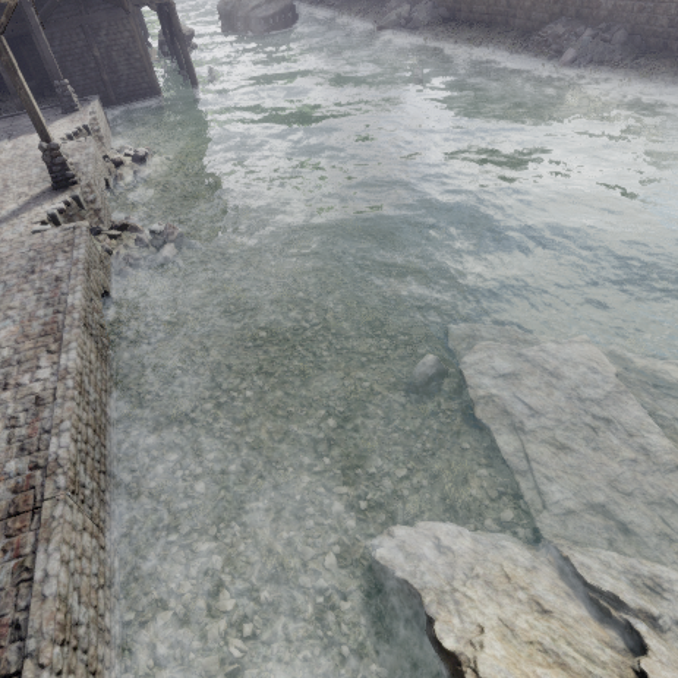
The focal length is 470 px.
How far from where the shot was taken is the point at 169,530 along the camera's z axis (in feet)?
23.9

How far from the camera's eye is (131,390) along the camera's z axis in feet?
31.8

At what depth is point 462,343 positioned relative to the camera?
34.3ft

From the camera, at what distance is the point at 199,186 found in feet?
59.7

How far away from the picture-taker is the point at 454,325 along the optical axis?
10927 mm

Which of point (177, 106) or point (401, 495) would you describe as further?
point (177, 106)

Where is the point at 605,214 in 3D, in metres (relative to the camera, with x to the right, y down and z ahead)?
(7.68, -3.56, 14.34)

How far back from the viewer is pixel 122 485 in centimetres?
790

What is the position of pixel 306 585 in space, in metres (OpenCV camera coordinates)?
(-0.48, 3.60, 6.65)

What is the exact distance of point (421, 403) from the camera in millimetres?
9263

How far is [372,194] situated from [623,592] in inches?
548

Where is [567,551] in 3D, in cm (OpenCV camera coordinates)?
(302, 284, 632)

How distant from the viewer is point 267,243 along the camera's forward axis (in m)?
14.6

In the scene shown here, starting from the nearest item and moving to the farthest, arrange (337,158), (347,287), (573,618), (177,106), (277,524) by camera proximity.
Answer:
1. (573,618)
2. (277,524)
3. (347,287)
4. (337,158)
5. (177,106)

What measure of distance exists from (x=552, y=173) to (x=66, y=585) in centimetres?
1765

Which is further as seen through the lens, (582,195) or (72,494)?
(582,195)

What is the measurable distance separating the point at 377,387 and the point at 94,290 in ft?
22.3

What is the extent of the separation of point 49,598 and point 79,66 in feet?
96.2

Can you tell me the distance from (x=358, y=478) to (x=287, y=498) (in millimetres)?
1262

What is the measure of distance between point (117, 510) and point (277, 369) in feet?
13.7

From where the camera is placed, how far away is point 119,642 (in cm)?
596

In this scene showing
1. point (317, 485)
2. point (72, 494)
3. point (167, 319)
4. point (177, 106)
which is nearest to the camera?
point (72, 494)

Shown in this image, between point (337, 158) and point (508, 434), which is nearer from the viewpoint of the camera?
point (508, 434)
